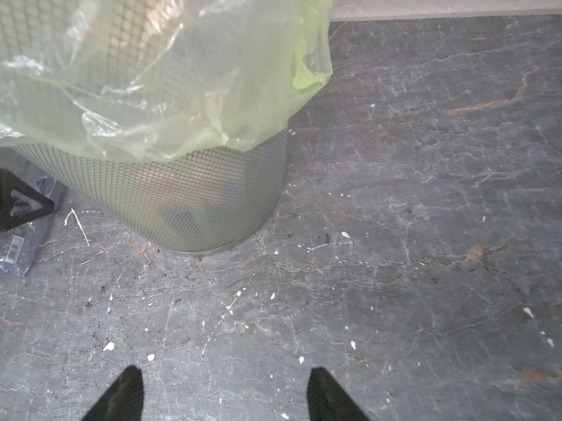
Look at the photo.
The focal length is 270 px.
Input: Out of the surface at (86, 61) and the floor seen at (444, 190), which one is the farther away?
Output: The floor seen at (444, 190)
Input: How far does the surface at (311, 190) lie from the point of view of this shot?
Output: Approximately 0.346m
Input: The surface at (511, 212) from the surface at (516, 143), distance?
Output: Approximately 0.084m
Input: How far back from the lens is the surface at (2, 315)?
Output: Approximately 0.279m
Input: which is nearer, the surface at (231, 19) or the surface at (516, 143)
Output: The surface at (231, 19)
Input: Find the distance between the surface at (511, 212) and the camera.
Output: Approximately 0.331m
